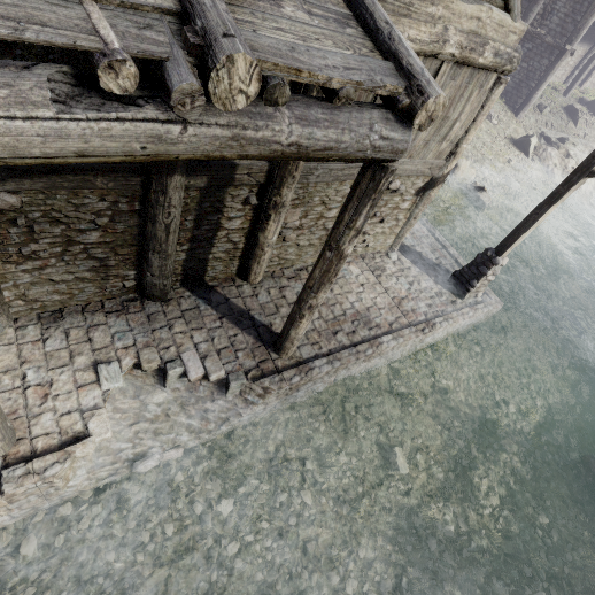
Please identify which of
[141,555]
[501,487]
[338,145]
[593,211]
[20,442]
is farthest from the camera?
[593,211]

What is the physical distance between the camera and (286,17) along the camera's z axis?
344 centimetres

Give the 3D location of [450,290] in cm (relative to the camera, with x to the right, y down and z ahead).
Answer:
(464, -24, 1100)

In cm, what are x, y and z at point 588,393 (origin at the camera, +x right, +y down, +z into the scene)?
(909, 298, 1139)

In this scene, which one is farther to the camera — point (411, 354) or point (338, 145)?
point (411, 354)

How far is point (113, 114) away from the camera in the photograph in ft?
8.11

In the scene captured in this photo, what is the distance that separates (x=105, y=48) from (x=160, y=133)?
1.88 ft

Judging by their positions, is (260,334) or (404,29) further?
(260,334)

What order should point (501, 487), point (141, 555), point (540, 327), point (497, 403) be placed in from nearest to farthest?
point (141, 555)
point (501, 487)
point (497, 403)
point (540, 327)

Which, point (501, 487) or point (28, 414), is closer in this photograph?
point (28, 414)

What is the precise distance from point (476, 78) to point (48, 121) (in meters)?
7.70

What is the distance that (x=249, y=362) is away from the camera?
728 centimetres

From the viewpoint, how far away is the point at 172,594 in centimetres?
592

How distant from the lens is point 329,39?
361cm

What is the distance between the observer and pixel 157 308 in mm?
7338

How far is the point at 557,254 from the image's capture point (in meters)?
15.5

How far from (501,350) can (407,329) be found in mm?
3983

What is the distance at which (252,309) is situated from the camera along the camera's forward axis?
8091mm

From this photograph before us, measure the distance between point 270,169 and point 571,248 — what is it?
52.6 feet

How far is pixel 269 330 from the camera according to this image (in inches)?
311

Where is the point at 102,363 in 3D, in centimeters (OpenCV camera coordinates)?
(-327, 110, 628)

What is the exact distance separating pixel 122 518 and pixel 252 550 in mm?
2259

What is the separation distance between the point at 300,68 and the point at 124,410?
6.41 meters
